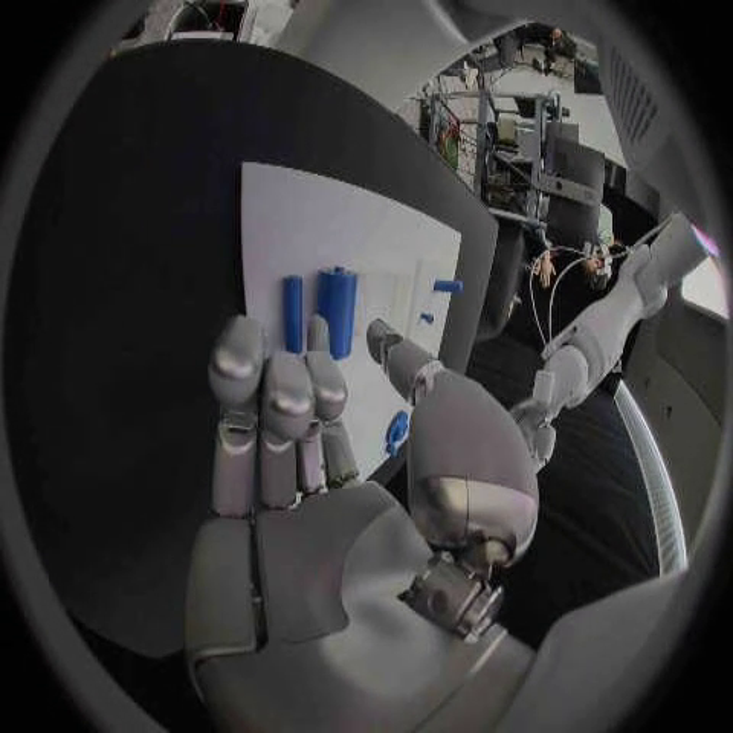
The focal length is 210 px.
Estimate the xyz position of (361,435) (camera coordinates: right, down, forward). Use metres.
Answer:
(0.000, 0.089, 0.312)

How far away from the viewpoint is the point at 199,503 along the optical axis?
0.151 m

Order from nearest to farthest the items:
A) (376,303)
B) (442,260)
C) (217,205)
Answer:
1. (217,205)
2. (376,303)
3. (442,260)

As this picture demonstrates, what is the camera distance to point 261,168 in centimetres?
10.3

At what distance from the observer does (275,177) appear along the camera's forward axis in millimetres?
112

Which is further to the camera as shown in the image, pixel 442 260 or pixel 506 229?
pixel 506 229

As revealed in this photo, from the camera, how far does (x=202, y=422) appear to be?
137 mm

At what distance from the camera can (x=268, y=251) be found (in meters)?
0.130

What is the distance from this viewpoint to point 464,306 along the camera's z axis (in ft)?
1.619

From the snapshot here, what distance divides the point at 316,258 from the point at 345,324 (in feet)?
0.169

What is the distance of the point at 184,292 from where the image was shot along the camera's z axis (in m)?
0.102

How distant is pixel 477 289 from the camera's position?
1.755 feet

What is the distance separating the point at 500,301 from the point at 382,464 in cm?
135.6

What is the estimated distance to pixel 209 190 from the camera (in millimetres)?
90

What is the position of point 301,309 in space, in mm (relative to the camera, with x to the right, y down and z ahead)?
(-44, -33, 144)

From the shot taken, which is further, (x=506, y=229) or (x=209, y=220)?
(x=506, y=229)

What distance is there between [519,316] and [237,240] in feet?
12.037

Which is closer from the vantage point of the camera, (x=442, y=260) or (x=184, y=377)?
(x=184, y=377)

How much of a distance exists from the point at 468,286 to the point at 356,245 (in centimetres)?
39.6

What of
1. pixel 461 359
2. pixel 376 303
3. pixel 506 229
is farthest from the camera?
pixel 506 229

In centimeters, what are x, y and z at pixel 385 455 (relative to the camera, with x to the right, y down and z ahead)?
(5.3, 15.6, 42.0)

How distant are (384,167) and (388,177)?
0.037ft

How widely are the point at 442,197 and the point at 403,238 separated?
114 millimetres
